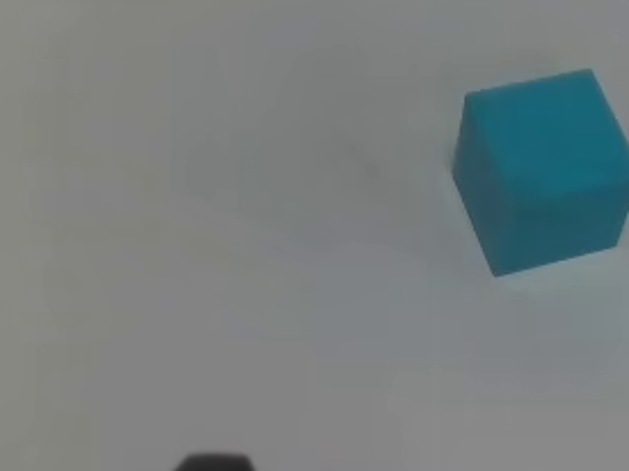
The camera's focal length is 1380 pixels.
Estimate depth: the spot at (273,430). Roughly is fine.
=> 373 mm.
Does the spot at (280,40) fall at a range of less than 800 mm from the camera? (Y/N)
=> Y.
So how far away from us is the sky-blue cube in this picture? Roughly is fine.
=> 373 mm.
